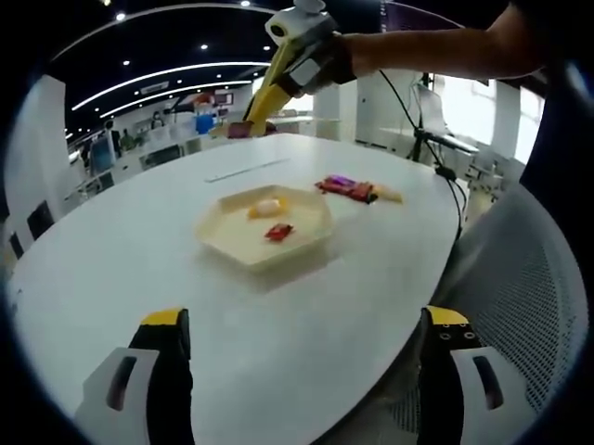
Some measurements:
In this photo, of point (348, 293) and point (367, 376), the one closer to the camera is point (367, 376).
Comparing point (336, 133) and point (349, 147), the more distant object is point (336, 133).
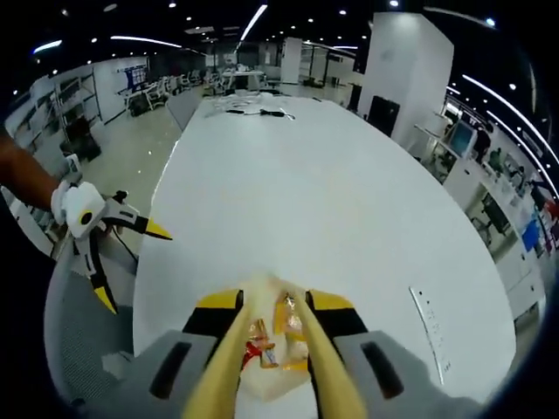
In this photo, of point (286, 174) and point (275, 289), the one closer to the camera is point (275, 289).
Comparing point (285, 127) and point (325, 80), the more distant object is point (325, 80).
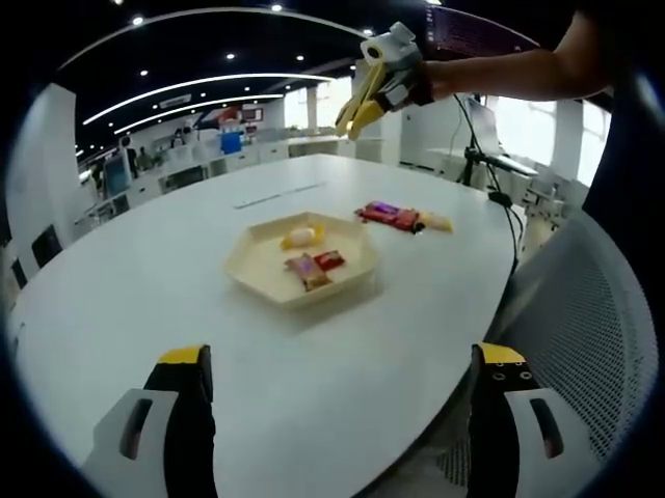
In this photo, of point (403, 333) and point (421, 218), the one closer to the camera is point (403, 333).
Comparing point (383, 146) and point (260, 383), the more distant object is point (383, 146).
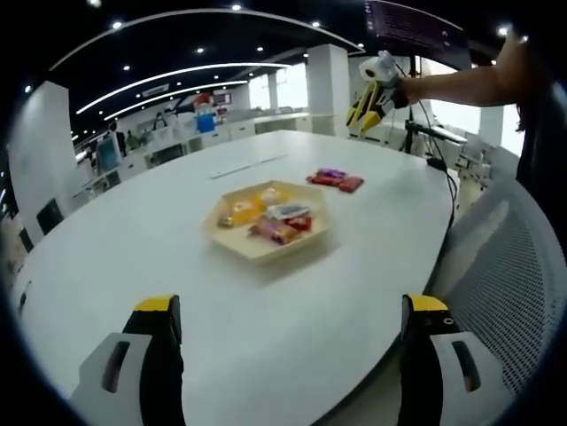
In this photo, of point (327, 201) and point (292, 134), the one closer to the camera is point (327, 201).
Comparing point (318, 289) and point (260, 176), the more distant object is point (260, 176).
